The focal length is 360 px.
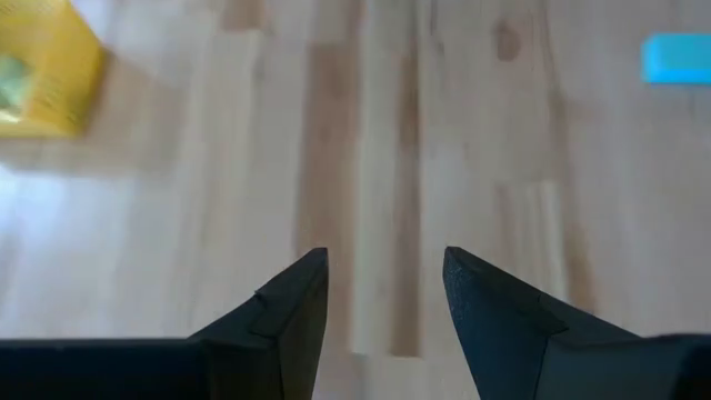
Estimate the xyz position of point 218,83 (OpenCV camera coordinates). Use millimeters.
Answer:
(-115, -99, 295)

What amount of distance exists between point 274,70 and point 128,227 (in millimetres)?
167

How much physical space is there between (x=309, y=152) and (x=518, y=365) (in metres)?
0.22

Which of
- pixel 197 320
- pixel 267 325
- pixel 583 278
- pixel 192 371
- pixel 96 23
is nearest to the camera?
pixel 192 371

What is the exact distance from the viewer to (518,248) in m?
0.23

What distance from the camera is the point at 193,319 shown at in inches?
9.70

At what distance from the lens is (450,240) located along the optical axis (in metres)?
0.24

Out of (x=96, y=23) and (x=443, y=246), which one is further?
(x=96, y=23)

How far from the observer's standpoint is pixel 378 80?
27.6 centimetres

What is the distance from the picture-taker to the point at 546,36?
0.27m

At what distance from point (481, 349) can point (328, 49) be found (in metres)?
0.27

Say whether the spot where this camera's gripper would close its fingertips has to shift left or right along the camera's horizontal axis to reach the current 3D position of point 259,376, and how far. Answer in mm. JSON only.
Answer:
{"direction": "left", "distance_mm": 24}

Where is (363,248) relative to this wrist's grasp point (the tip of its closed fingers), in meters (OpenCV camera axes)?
(-0.006, 0.011, 0.134)

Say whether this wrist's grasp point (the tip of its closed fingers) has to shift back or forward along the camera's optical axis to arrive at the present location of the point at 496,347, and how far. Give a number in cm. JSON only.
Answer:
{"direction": "back", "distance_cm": 3.4}

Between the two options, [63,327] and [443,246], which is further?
[63,327]

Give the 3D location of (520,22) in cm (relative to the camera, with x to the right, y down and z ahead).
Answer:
(12.4, -13.8, 27.3)

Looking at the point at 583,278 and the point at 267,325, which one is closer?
the point at 267,325

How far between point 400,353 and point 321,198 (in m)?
0.12

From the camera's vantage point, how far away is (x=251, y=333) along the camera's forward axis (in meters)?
0.06

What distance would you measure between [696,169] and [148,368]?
1.013ft

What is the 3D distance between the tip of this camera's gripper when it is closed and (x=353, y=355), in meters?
0.14

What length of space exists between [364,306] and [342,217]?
0.202 feet

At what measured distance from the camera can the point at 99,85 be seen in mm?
311

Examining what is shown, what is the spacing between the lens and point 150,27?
1.054 ft

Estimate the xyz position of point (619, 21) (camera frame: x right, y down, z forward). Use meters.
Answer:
(0.193, -0.134, 0.262)

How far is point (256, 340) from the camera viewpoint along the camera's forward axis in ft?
0.18

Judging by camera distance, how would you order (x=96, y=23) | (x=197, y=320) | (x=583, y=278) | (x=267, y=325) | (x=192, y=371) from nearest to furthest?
(x=192, y=371), (x=267, y=325), (x=583, y=278), (x=197, y=320), (x=96, y=23)
